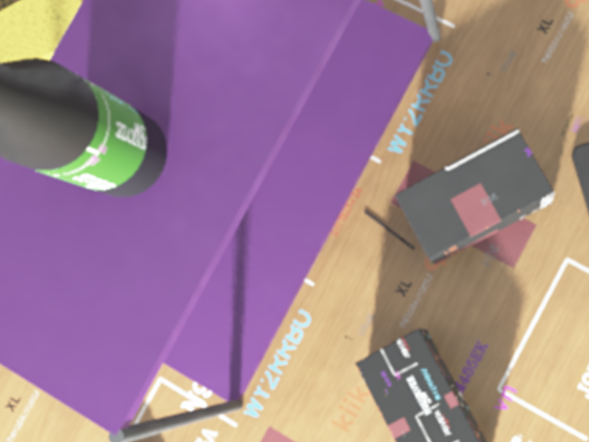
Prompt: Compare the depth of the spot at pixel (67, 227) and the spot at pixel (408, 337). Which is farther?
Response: spot at pixel (408, 337)

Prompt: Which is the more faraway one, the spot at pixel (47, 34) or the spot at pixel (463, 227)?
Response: spot at pixel (47, 34)

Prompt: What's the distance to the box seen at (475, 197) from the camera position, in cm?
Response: 85.6

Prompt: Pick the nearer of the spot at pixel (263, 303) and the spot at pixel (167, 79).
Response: spot at pixel (167, 79)

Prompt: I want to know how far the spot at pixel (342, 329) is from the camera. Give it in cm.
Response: 94.2

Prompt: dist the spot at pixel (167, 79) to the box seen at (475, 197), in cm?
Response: 30.5

